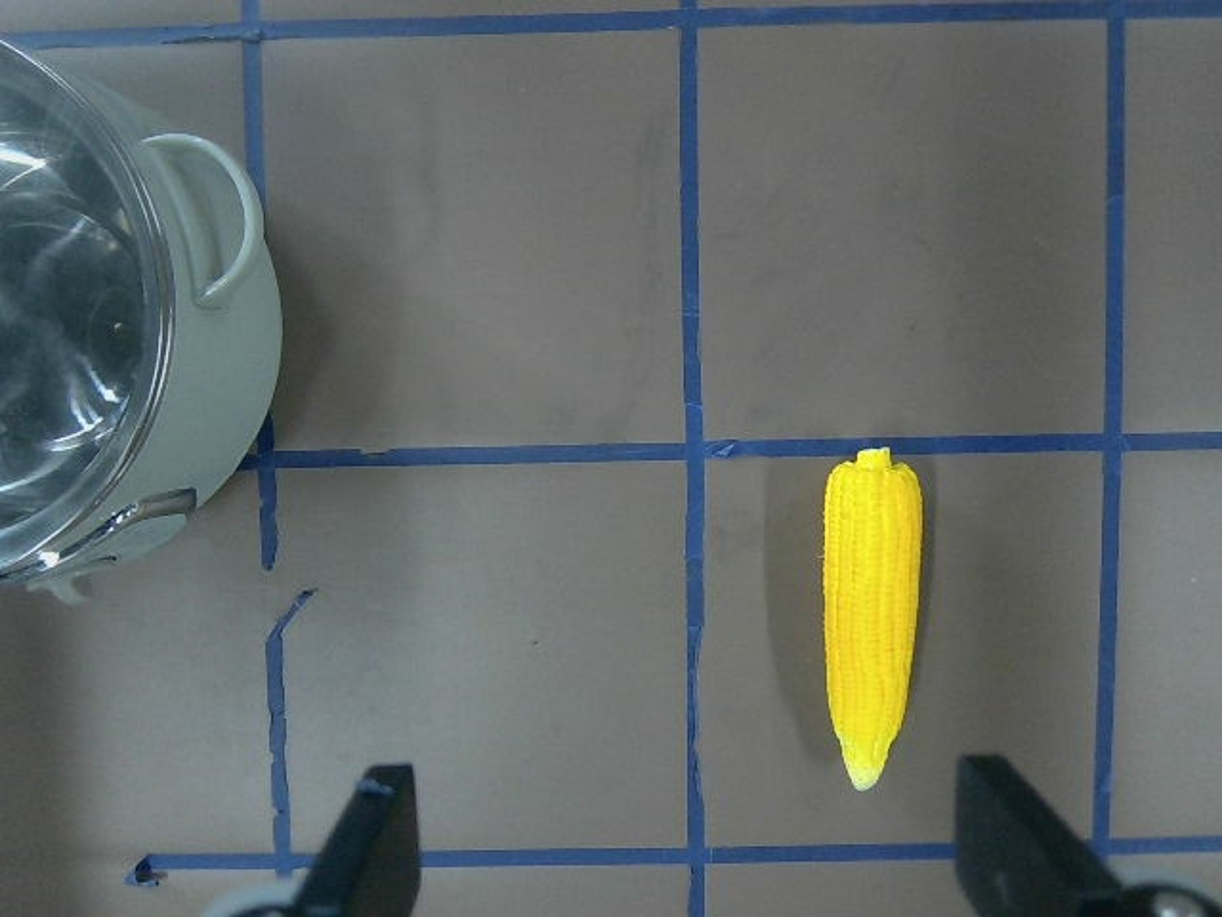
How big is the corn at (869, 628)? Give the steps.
Physical size ≈ 18.6 cm
Edge pixels: (865, 788), (875, 450)
Size in pixels = √((875 − 865)² + (788 − 450)²) = 338 px
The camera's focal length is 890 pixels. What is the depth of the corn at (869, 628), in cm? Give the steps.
Distance = focal length × physical size ÷ size in pixels = 890 × 18.6 ÷ 338 = 49.0 cm
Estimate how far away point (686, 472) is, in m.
0.50
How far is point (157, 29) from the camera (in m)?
0.48
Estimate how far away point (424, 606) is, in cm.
50.9
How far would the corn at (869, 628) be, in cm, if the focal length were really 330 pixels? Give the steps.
Distance = focal length × physical size ÷ size in pixels = 330 × 18.6 ÷ 338 = 18.2 cm
